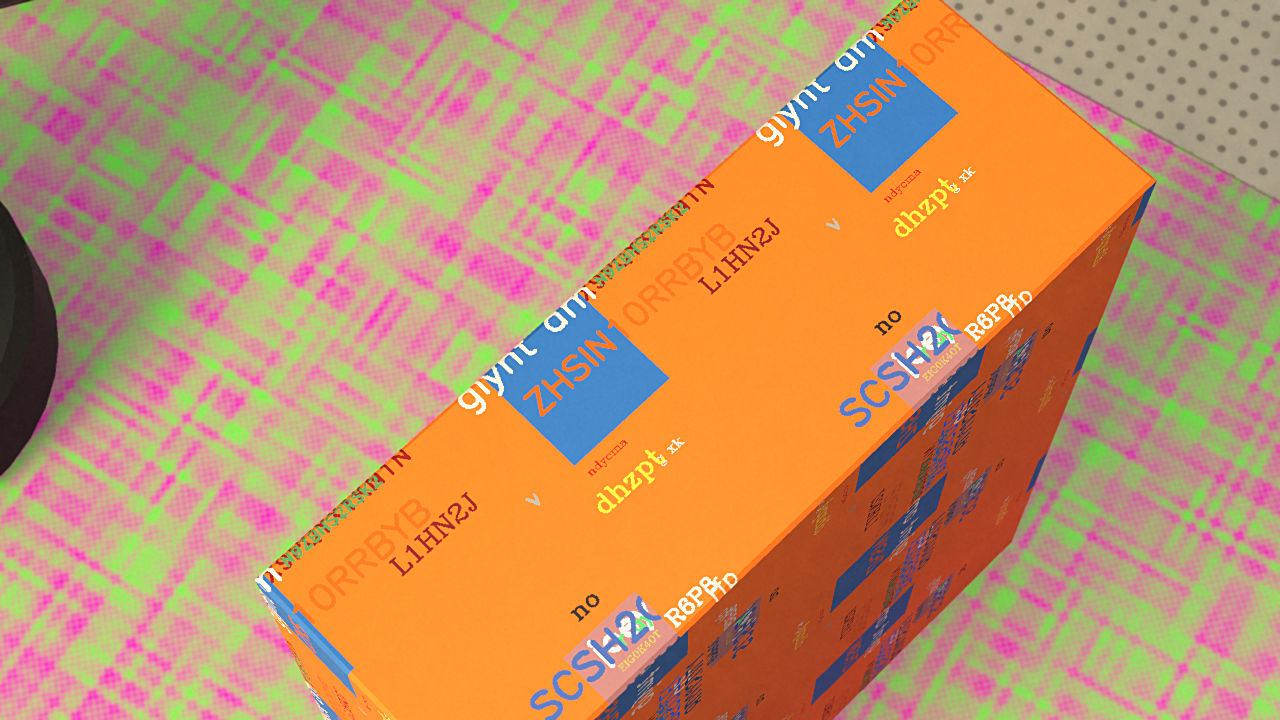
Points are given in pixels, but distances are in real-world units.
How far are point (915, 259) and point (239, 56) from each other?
1.013 ft

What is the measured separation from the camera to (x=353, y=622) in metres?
0.42

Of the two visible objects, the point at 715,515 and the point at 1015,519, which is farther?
the point at 1015,519

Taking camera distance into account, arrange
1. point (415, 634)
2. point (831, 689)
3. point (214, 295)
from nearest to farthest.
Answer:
point (415, 634) < point (831, 689) < point (214, 295)

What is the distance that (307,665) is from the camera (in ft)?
1.51

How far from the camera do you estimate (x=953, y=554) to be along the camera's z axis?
23.04 inches

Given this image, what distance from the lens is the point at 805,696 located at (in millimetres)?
568

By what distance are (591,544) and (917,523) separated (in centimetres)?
11.2

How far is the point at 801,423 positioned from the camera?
1.428 feet

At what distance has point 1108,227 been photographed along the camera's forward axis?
1.478 feet

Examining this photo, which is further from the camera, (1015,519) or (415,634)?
(1015,519)

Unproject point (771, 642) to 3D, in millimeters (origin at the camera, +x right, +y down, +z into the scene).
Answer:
(26, 55, 489)

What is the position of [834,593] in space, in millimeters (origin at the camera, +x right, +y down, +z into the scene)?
(39, 47, 503)

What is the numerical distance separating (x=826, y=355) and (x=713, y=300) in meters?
0.02

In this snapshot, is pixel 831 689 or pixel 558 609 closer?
pixel 558 609

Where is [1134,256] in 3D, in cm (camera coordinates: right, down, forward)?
(13.3, -2.8, 67.6)

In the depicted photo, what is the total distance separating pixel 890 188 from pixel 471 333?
0.24 m

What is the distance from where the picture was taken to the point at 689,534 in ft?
1.40

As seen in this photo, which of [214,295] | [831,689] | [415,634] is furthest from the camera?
[214,295]

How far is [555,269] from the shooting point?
26.61 inches

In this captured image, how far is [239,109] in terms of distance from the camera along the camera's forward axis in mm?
696

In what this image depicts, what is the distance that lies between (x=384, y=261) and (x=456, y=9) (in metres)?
0.08

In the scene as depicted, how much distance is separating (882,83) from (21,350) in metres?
0.27
